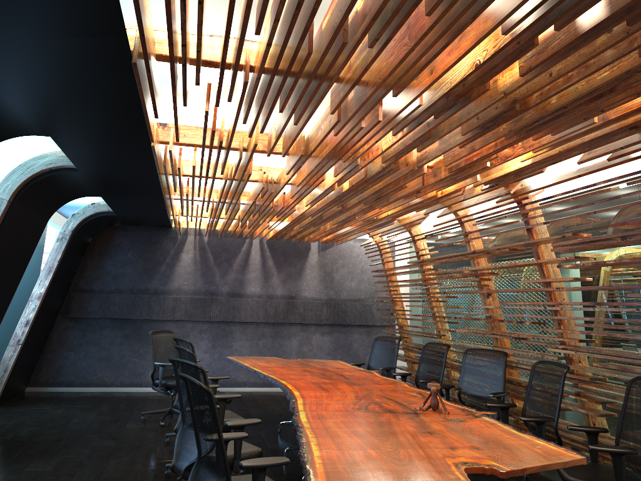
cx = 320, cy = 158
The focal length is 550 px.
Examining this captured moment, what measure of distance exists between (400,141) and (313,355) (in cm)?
777

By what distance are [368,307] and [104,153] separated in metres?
7.60

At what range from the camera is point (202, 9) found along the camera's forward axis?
2448 millimetres

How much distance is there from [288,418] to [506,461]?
567 cm

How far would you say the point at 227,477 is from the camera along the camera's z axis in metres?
3.02

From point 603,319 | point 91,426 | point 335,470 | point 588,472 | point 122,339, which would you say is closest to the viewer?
point 335,470

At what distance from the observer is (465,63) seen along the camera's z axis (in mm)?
3045

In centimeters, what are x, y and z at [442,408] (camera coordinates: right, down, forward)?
(108, 221, 485)

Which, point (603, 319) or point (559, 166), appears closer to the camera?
point (603, 319)

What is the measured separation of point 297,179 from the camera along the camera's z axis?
5.98 meters

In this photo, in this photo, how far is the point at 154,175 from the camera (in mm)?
6246

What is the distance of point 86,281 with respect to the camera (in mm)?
10449

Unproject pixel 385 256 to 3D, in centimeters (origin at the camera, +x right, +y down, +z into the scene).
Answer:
(122, 183, 1020)

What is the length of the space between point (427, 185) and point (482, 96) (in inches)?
93.3

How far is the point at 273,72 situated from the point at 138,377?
29.8 ft

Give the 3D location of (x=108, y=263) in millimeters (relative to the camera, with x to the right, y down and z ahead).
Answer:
(-4098, 2035, 10618)

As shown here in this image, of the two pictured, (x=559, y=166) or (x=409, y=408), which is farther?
(x=559, y=166)

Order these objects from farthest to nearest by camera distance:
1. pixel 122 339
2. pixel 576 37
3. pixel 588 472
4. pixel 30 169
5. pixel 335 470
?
pixel 122 339
pixel 30 169
pixel 588 472
pixel 335 470
pixel 576 37

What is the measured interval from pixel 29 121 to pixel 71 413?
556 cm

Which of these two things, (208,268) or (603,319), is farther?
(208,268)

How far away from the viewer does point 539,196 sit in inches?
292

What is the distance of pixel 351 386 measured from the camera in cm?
603

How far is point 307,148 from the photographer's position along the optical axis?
191 inches
